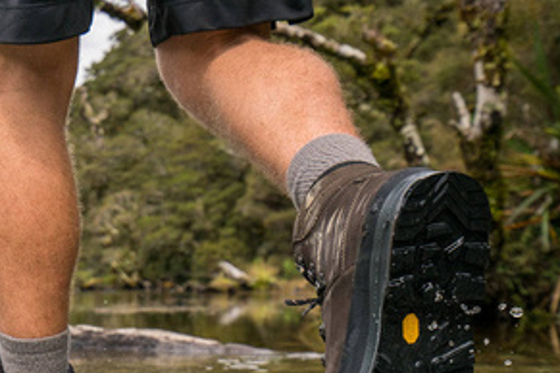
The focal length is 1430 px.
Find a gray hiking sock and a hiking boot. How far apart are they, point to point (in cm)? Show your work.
Gray hiking sock: pixel (324, 162), depth ≈ 133.8 cm
Hiking boot: pixel (393, 329), depth ≈ 122.9 cm
Difference in the image plane ≈ 16.9 cm
Depth difference = 133.8 − 122.9 = 10.9 cm
Total distance = √(difference in the image plane² + depth difference²) = √(16.9² + 10.9²) = 20.1 cm
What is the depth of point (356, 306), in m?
1.241
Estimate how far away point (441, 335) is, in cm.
125.7
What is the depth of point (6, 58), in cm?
145.5
